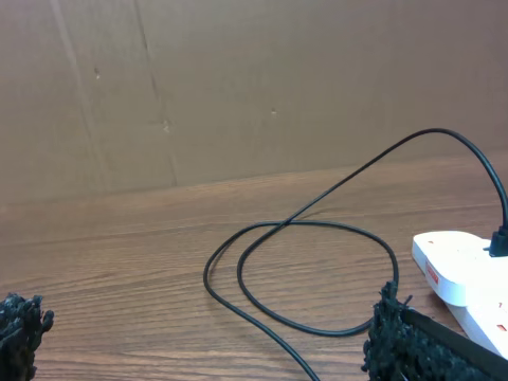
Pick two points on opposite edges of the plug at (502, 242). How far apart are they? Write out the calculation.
Physical size: about 2.4 cm
Edges: (499, 256), (506, 227)
Size in the image = sqrt((506 - 499)^2 + (256 - 227)^2) = 30 px
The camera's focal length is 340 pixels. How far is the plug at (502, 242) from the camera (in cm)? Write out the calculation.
Depth = focal length * physical size / size in the image = 340 * 2.4 / 30 = 27.2 cm
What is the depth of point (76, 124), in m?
0.643
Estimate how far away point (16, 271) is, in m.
0.493
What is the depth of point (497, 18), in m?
0.494
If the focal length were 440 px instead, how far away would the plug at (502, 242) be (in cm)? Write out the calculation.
Depth = focal length * physical size / size in the image = 440 * 2.4 / 30 = 35.2 cm
